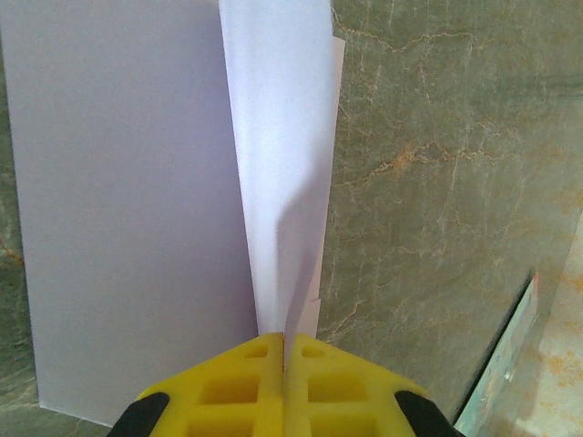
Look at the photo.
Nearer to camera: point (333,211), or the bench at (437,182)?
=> point (333,211)
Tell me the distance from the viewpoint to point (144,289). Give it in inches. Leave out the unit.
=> 3.9
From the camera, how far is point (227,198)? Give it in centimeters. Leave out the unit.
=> 11.0
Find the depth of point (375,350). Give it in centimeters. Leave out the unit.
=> 19.6
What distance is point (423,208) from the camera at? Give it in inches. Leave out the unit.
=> 7.8
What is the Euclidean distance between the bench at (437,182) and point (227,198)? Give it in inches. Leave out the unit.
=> 5.5
